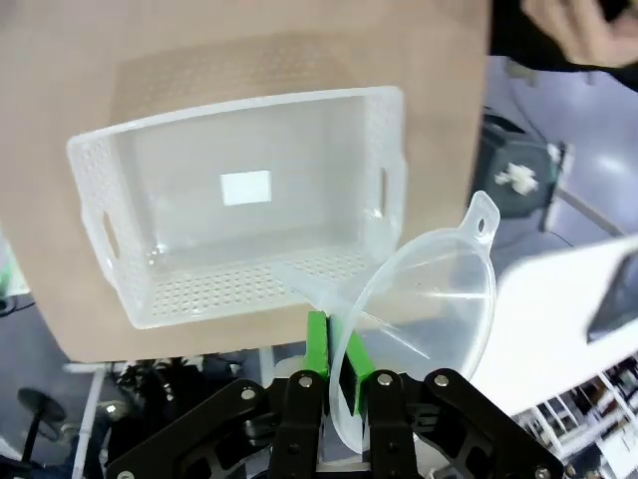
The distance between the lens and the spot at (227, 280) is 40.3 centimeters.
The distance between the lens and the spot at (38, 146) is 29.1 centimeters.
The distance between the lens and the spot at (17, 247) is 33.7 centimeters.
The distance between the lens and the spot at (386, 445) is 7.7 centimeters.
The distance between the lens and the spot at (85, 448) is 115.4 centimeters.
